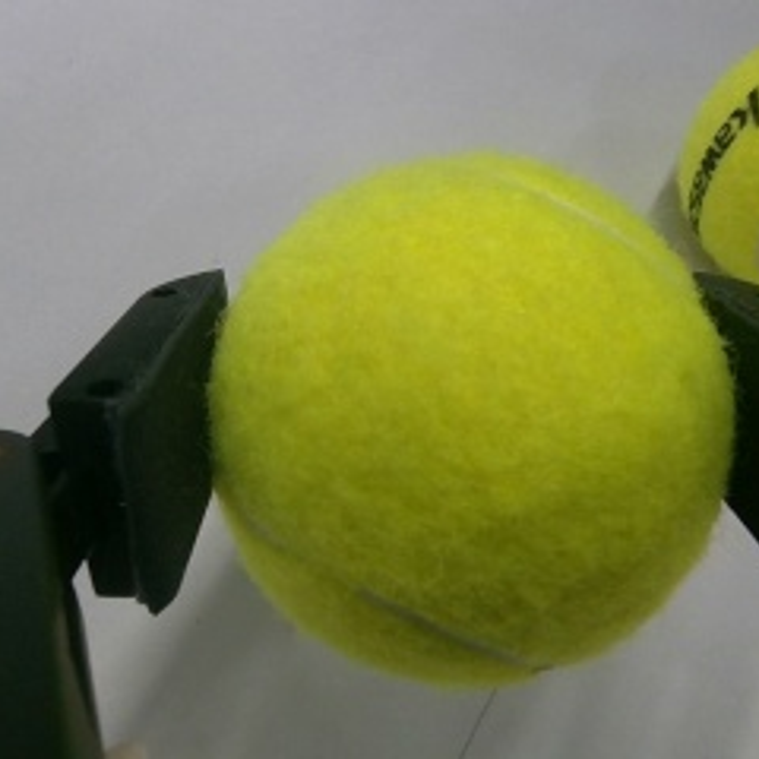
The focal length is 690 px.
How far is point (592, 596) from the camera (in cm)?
8.1
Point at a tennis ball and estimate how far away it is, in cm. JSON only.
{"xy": [469, 393], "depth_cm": 7.6}
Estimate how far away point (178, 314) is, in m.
0.094
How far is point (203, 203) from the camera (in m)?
0.166
